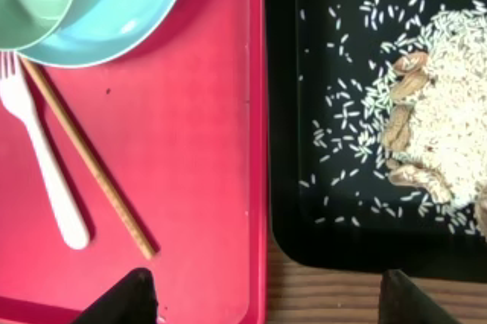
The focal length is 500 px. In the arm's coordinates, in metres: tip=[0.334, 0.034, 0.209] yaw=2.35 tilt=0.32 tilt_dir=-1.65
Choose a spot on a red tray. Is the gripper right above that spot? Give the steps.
Red tray: at (174, 128)
Where the gripper would land: (344, 105)
Gap right in the picture ≈ -0.114 m
Gap up in the picture ≈ -0.021 m
Picture right, in the arm's axes = (cos(yaw), sin(yaw)) = (cos(2.35), sin(2.35)) = (-0.703, 0.711)
Picture up, in the arm's axes = (-sin(yaw), cos(yaw)) = (-0.711, -0.703)
Move = gap right × picture right + gap up × picture up = -0.114 × (-0.703, 0.711) + (-0.021) × (-0.711, -0.703) = (0.095, -0.066) m
Target = tip + move = (0.334, 0.034) + (0.095, -0.066) = (0.429, -0.032) m
Length of the move = √(0.095² + (-0.066)²) = 0.116 m
Lined up (within 0.02 m)? 0.116 ≥ 0.02, so no
